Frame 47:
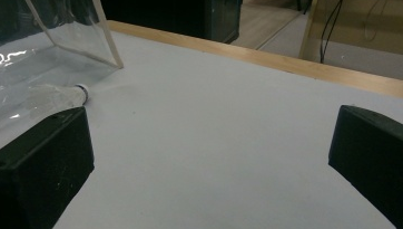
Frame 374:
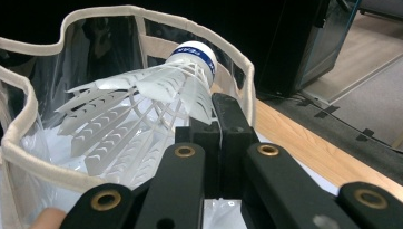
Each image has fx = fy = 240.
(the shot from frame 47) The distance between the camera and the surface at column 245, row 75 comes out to 39 centimeters.
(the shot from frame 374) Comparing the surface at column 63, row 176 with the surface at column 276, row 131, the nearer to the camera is the surface at column 63, row 176.
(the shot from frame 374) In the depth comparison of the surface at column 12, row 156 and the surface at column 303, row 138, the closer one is the surface at column 12, row 156.
